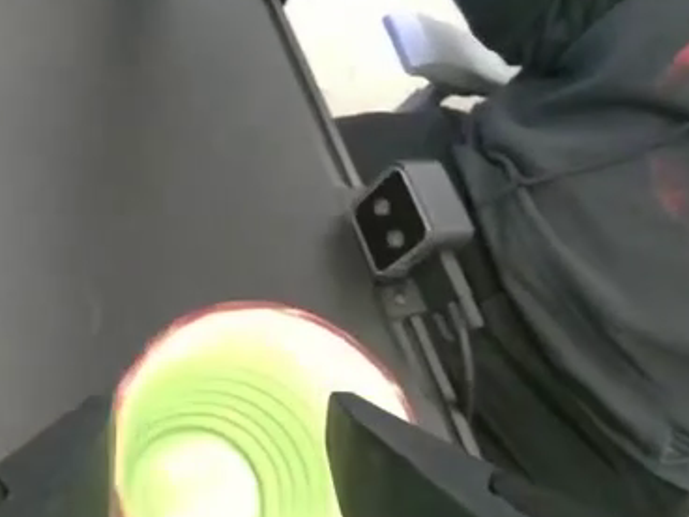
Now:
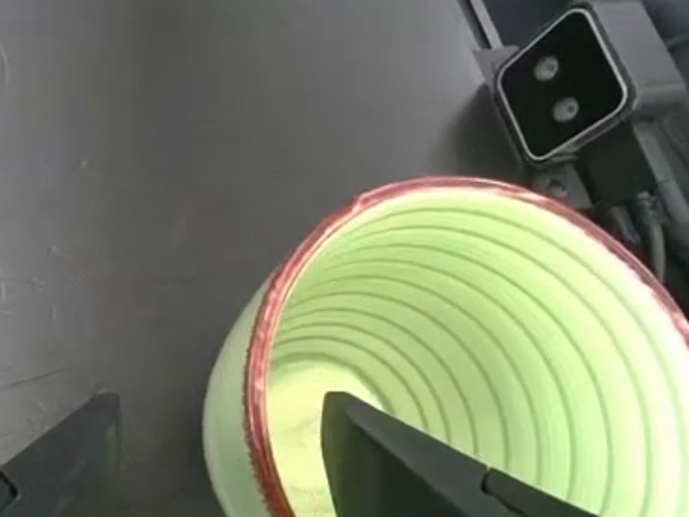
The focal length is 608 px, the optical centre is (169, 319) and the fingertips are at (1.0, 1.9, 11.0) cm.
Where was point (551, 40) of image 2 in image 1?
[384, 187]
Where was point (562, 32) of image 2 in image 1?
[390, 182]
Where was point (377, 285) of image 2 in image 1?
[222, 385]
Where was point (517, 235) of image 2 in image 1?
[312, 352]
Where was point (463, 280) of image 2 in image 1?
[281, 384]
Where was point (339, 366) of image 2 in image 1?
[205, 444]
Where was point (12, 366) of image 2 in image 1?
out of view
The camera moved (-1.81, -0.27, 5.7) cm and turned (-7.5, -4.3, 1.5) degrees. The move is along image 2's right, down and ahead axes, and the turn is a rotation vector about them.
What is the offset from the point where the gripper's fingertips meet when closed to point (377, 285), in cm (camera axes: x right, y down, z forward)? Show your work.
Same point in image 1: (222, 385)
Lens distortion: small
Without the rotation = (222, 385) rotated by (7.5, 4.3, -1.5) degrees = (269, 303)
Disparity in x = 269 − 377 = -108 px
Pixels from centre = 269 − 169 = 100 px
Depth = (focal length × move right − pixels from centre × move ahead) / disparity = (608 × (-1.81) − 100 × 5.7) / (-108) = (-1100.48 − 570) / (-108) = -1670.48 / (-108) = 15.5 cm
Right of the camera = (x − centre x) × depth / focal length = (377 − 169) × 15.5 / 608 = 5.3 cm
Down from the camera = (y − centre y) × depth / focal length = (285 − 319) × 15.5 / 608 = -0.9 cm
Offset = (right, down, depth) − fingertips = (5.3, -0.9, 15.5) − (1.0, 1.9, 11.0) = (4.3, -2.8, 4.5) cm
Between the fingers? no
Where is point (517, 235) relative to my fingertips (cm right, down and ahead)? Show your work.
Same point in image 1: (312, 352)
Lens distortion: small
Without the rotation = (312, 352) rotated by (7.5, 4.3, -1.5) degrees = (361, 268)
Disparity in x = 361 − 517 = -156 px
Pixels from centre = 361 − 169 = 192 px
Depth = (focal length × move right − pixels from centre × move ahead) / disparity = (608 × (-1.81) − 192 × 5.7) / (-156) = (-1100.48 − 1094.4) / (-156) = -2194.88 / (-156) = 14.1 cm
Right of the camera = (x − centre x) × depth / focal length = (517 − 169) × 14.1 / 608 = 8.1 cm
Down from the camera = (y − centre y) × depth / focal length = (235 − 319) × 14.1 / 608 = -1.9 cm
Offset = (right, down, depth) − fingertips = (8.1, -1.9, 14.1) − (1.0, 1.9, 11.0) = (7.1, -3.8, 3.1) cm
Between the fingers? no
